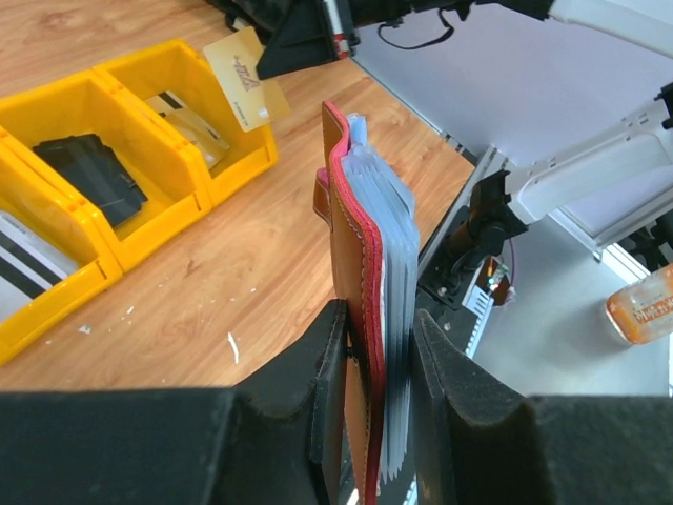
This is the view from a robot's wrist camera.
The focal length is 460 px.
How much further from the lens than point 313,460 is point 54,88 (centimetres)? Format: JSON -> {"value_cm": 39.7}
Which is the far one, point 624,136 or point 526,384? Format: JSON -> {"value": "point 526,384"}
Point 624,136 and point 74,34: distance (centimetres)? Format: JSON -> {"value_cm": 67.6}
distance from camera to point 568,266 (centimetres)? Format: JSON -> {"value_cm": 79.4}
